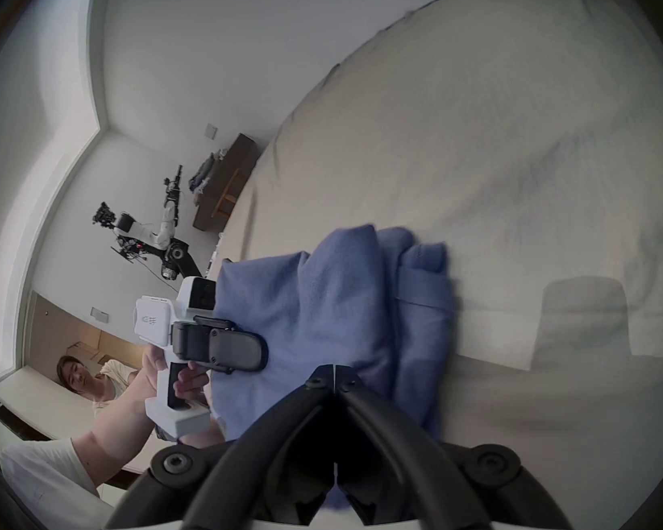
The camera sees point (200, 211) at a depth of 170.4 cm.
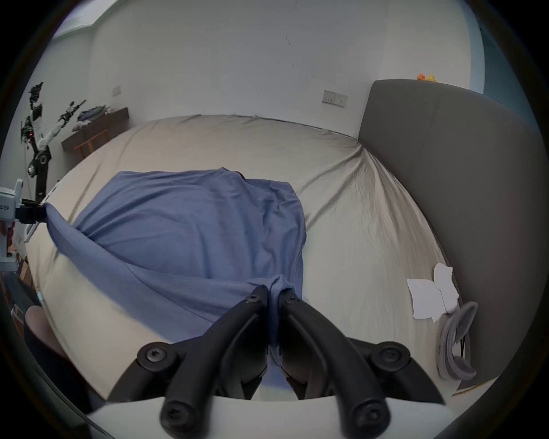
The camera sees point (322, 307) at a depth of 21.6 cm.
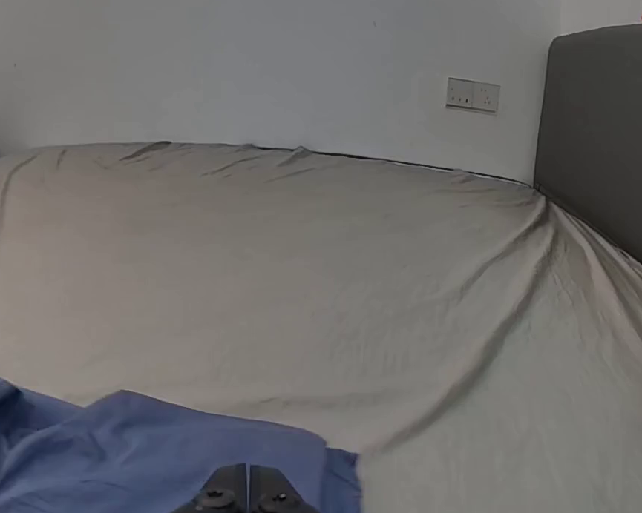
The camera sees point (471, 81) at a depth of 127.8 cm.
